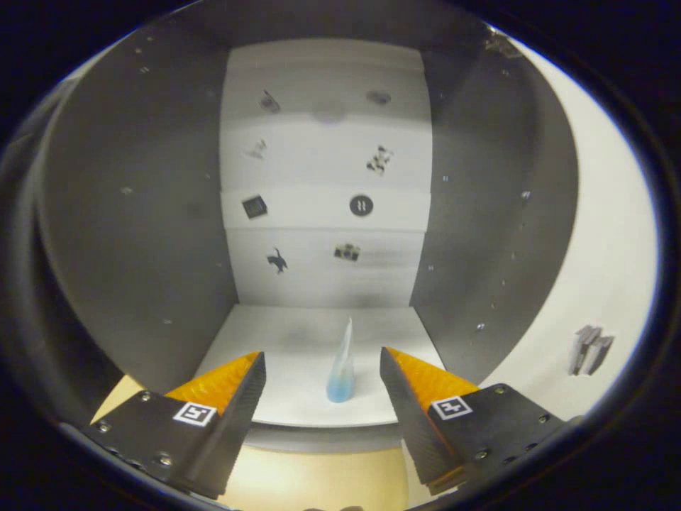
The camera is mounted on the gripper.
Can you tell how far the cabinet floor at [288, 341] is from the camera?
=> Estimated at 32.6 cm.
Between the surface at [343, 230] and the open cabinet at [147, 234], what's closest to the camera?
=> The open cabinet at [147, 234], it seems.
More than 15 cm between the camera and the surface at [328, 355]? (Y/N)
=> Y
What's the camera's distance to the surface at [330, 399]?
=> The depth is 22.6 cm.
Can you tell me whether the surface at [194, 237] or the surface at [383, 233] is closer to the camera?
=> Should be the surface at [194, 237].
